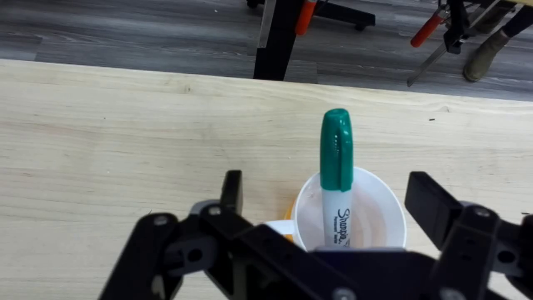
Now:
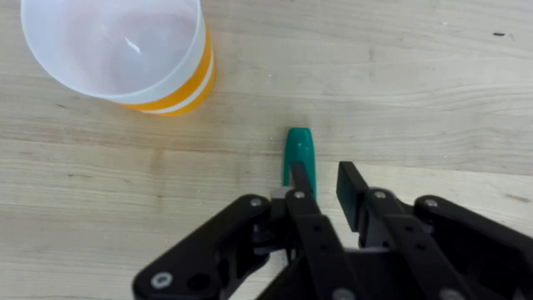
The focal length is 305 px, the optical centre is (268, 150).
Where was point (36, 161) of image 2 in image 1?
out of view
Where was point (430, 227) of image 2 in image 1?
on the gripper
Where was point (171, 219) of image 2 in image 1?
out of view
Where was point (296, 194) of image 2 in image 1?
on the gripper
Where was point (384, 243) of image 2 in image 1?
on the gripper
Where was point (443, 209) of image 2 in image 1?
on the gripper
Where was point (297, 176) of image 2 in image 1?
on the gripper
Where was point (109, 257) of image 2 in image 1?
out of view
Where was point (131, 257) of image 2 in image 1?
out of view
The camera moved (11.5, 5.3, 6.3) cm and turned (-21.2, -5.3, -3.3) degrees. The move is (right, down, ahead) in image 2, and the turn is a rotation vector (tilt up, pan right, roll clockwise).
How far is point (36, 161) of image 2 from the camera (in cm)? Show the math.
Match in image 1: out of view, so can't triangulate
Estimated depth ≈ 20.2 cm
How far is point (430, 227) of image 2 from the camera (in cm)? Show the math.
Match in image 1: it moves with the camera, so can't triangulate
Estimated depth ≈ 11.6 cm
